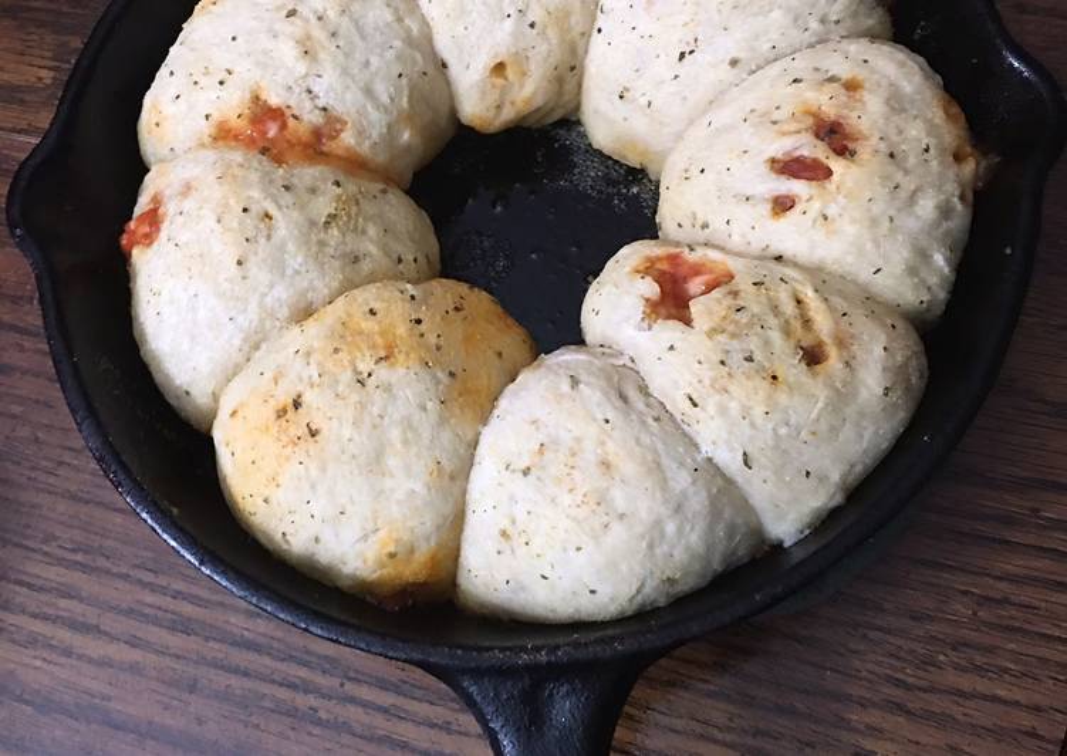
Check the length of the baked dough ball near x=765, y=370. Tell me briefly.
8.0 centimetres.

